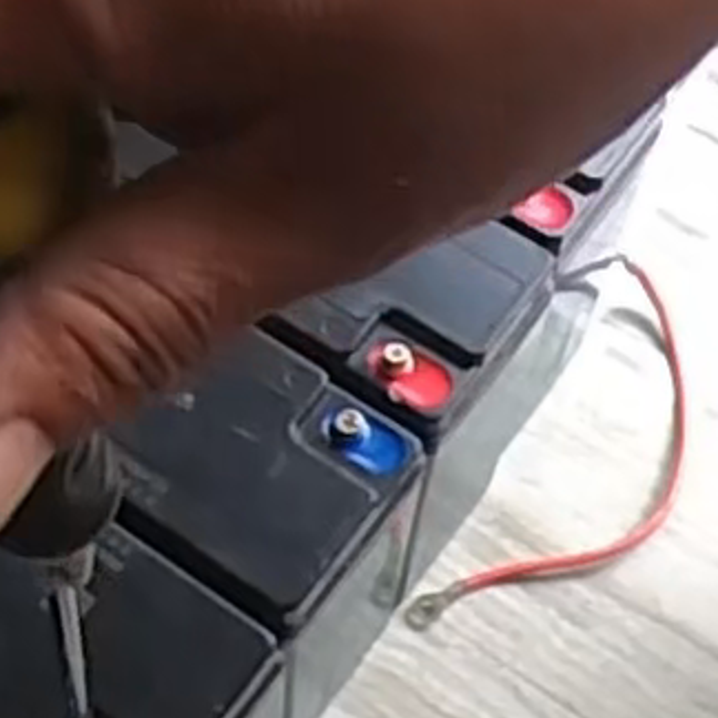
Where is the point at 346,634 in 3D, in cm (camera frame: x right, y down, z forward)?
(-0.5, 11.6, 61.6)

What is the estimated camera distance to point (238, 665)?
41.8 centimetres

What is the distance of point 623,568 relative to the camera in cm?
62.7

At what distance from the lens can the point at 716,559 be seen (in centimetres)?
63.2

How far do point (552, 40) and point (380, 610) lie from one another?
1.560 ft

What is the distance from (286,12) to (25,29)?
2.8 centimetres

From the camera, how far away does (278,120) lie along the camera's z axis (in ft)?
0.549

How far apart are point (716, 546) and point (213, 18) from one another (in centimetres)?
52.1

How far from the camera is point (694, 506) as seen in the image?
651 millimetres

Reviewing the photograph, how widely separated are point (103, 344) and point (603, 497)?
495mm

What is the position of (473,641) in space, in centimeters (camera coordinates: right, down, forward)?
(4.7, 11.7, 61.1)

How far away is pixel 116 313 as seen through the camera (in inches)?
6.76

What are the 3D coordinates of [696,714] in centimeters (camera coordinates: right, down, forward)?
(13.7, 14.5, 60.5)

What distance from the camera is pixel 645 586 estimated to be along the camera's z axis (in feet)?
2.052

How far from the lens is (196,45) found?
0.159 meters

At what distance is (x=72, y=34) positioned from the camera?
0.512 feet
